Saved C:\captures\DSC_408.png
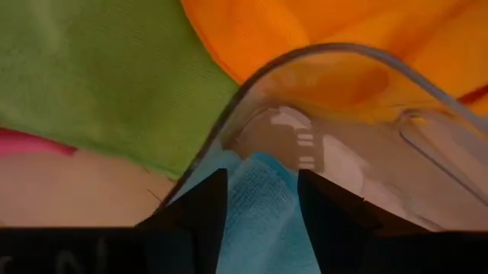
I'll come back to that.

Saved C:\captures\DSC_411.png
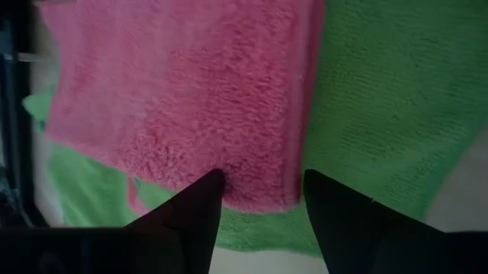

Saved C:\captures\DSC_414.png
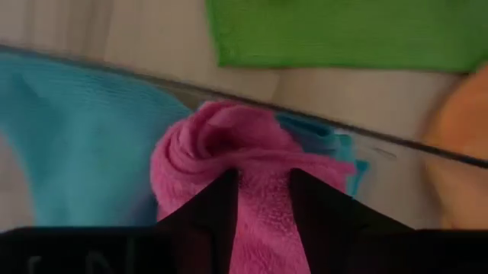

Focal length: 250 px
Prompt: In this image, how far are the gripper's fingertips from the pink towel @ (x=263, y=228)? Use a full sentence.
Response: Right now, the pink towel @ (x=263, y=228) is 3.0 centimeters from the gripper tips.

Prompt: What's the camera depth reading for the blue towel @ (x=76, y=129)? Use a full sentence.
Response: Measured from the camera, the blue towel @ (x=76, y=129) is 15.7 centimeters away.

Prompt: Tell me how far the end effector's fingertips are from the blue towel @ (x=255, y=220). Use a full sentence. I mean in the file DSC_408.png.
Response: The blue towel @ (x=255, y=220) lies roughly 2.9 centimeters from the fingertips.

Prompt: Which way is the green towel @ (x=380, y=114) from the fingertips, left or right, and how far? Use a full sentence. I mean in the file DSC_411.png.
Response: Compared with the fingertips, the green towel @ (x=380, y=114) sits off to the side by 4.8 centimeters right.

